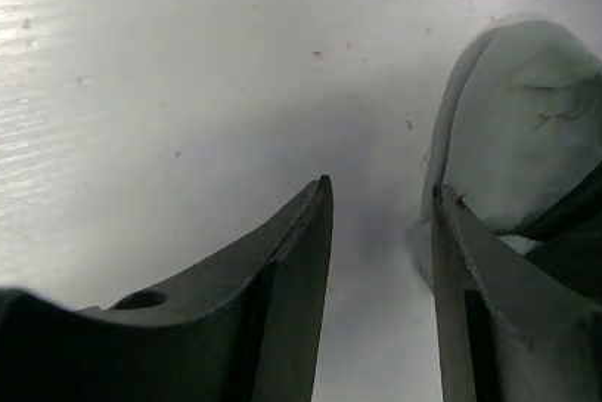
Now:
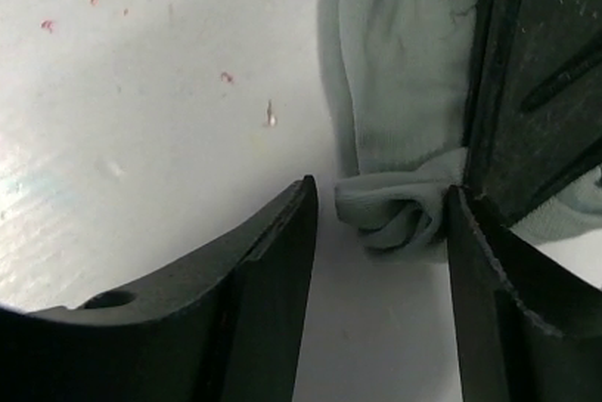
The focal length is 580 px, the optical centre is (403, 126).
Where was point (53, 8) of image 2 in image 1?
[324, 43]
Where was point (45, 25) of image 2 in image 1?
[315, 54]
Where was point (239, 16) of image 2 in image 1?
[430, 85]
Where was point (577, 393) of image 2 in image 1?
on the gripper
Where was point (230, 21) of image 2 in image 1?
[424, 87]
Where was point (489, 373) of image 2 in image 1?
on the gripper
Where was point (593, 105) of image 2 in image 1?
moved
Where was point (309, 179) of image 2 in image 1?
on the gripper
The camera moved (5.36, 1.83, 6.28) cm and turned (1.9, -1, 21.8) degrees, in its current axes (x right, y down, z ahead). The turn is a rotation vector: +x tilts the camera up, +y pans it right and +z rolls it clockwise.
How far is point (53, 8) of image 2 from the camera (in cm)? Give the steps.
Match in image 1: (324, 43)
Lens distortion: small
Corrected for the turn = (324, 43) rotated by (-1.9, 1, -21.8) degrees = (313, 95)
Shift in x = 313 - 53 = 260 px
Pixels from centre = 313 - 403 = -90 px
Depth = (focal length * move right - pixels from centre * move ahead) / shift = (580 * 5.36 - (-90) * 6.28) / 260 = (3108.8 - (-565.2)) / 260 = 3674 / 260 = 14.1 cm
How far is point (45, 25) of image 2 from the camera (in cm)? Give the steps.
Match in image 1: (315, 54)
Lens distortion: small
Corrected for the turn = (315, 54) rotated by (-1.9, 1, -21.8) degrees = (309, 109)
Shift in x = 309 - 45 = 264 px
Pixels from centre = 309 - 403 = -94 px
Depth = (focal length * move right - pixels from centre * move ahead) / shift = (580 * 5.36 - (-94) * 6.28) / 264 = (3108.8 - (-590.32)) / 264 = 3699.12 / 264 = 14.0 cm
